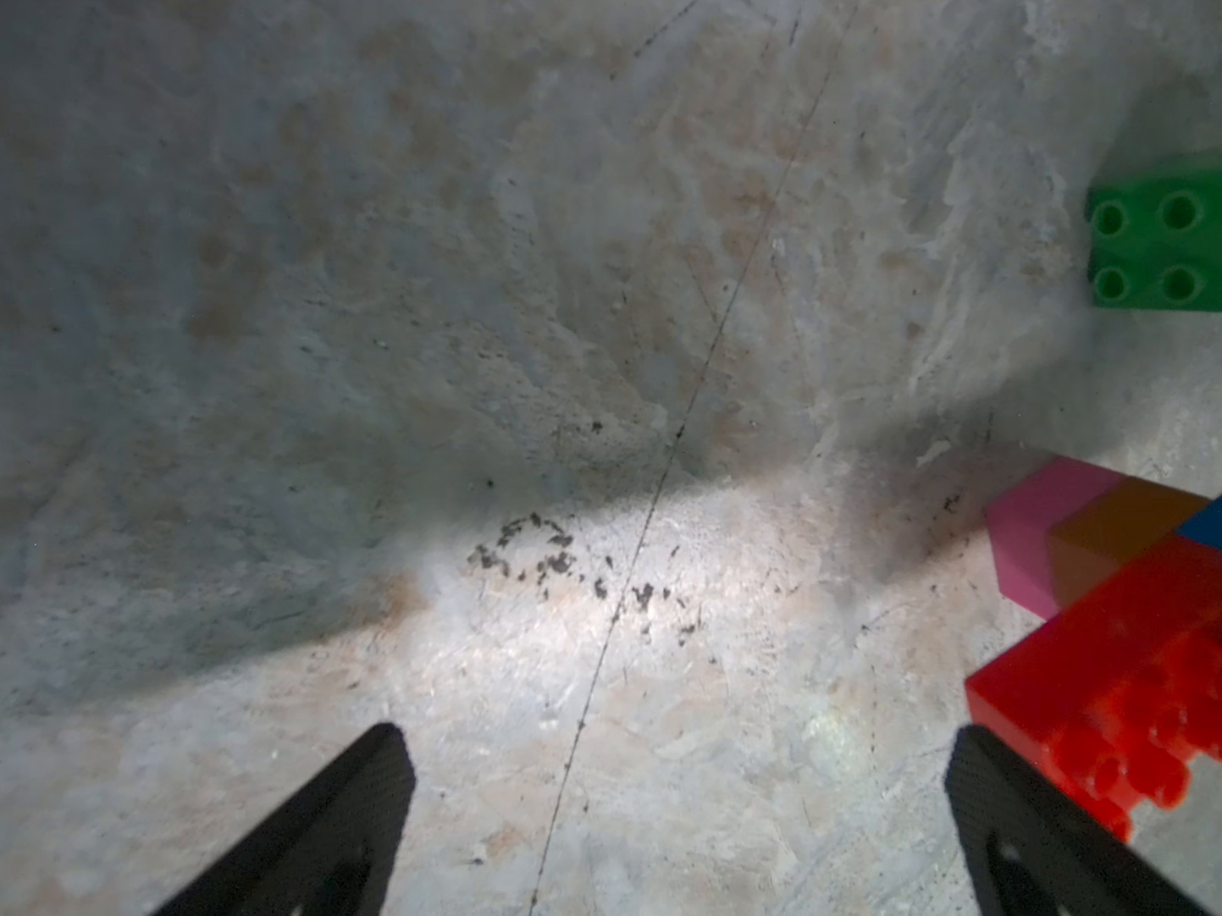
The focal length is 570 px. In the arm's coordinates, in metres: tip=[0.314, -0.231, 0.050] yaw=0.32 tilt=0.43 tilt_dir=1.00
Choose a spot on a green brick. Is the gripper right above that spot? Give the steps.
Green brick: pixel (1210, 230)
Spot straight below the gripper: (618, 610)
Offset right in the picture ≈ 0.137 m
Offset up in the picture ≈ 0.081 m
Picture right, in the arm's axes = (cos(yaw), sin(yaw)) = (cos(0.32), sin(0.32)) = (0.949, 0.315)
Picture up, in the arm's axes = (-sin(yaw), cos(yaw)) = (-0.315, 0.949)
Move = offset right · picture right + offset up · picture up = 0.137 · (0.949, 0.315) + 0.081 · (-0.315, 0.949) = (0.104, 0.120) m
New position = tip + move = (0.314, -0.231) + (0.104, 0.120) = (0.418, -0.111) m
Length of the move = √(0.104² + 0.120²) = 0.159 m
Lined up (within 0.02 m)? 0.159 ≥ 0.02, so no
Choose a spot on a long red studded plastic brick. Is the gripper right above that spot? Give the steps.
Long red studded plastic brick: pixel (1103, 696)
Spot straight below the gripper: (618, 610)
Offset right in the picture ≈ 0.080 m
Offset up in the picture ≈ -0.002 m
Picture right, in the arm's axes = (cos(yaw), sin(yaw)) = (cos(0.32), sin(0.32)) = (0.949, 0.315)
Picture up, in the arm's axes = (-sin(yaw), cos(yaw)) = (-0.315, 0.949)
Move = offset right · picture right + offset up · picture up = 0.080 · (0.949, 0.315) + (-0.002) · (-0.315, 0.949) = (0.077, 0.023) m
New position = tip + move = (0.314, -0.231) + (0.077, 0.023) = (0.391, -0.208) m
Length of the move = √(0.077² + 0.023²) = 0.080 m
Lined up (within 0.02 m)? 0.080 ≥ 0.02, so no
